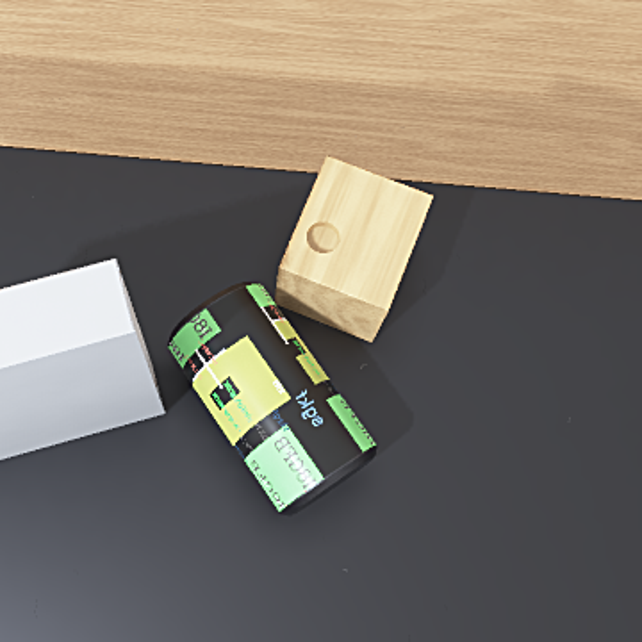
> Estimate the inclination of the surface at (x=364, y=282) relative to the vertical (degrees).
About 90°
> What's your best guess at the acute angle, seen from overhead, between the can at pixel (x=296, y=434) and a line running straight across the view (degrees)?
About 55°
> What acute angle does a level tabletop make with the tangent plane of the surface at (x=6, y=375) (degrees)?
About 89°
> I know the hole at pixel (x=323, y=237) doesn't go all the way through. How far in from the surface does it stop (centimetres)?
About 0.7 centimeters
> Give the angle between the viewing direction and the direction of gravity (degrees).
About 17°
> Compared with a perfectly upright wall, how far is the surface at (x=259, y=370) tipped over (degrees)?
About 88°
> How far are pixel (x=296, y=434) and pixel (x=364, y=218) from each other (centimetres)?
About 12.8 centimeters
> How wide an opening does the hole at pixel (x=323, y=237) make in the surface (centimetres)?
About 1.9 centimeters
